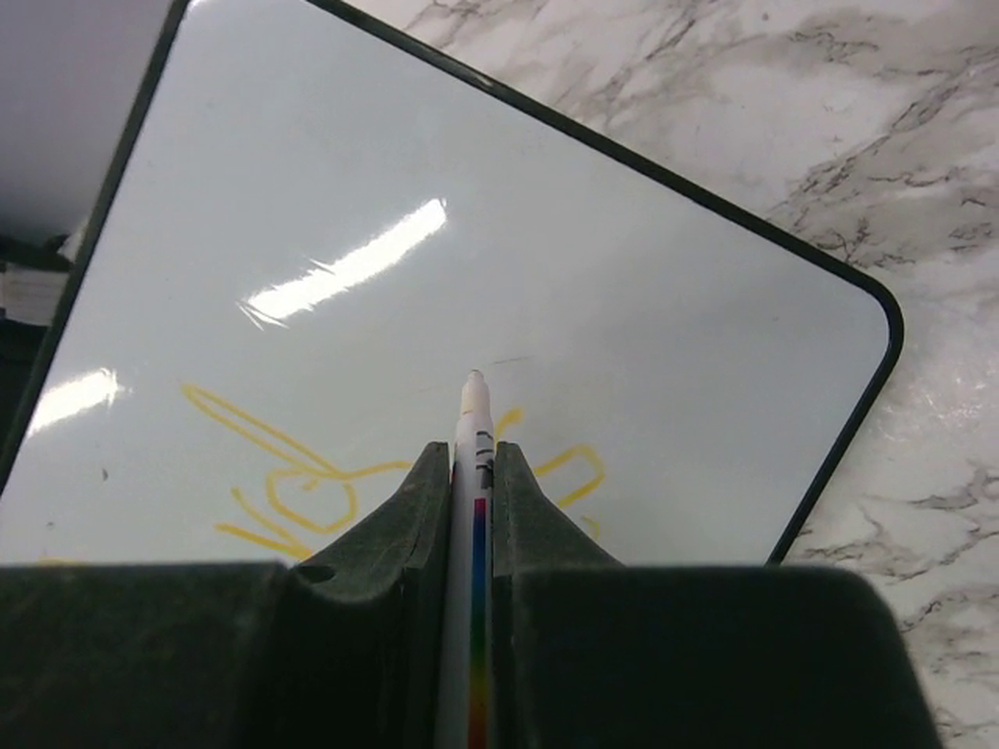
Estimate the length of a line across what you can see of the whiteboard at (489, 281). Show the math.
True size ≈ 30.2 cm
Edge pixels: (77, 280), (875, 282)
Size in the image = √((875 − 77)² + (282 − 280)²) = 798 px
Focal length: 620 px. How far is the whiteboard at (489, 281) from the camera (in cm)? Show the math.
Distance from the camera = focal length × true size / size in the image = 620 × 30.2 / 798 = 23.5 cm
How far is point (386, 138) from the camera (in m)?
0.221
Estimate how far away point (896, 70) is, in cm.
27.3
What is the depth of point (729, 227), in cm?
22.9
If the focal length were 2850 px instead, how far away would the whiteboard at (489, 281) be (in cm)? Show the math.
Distance from the camera = focal length × true size / size in the image = 2850 × 30.2 / 798 = 107.9 cm
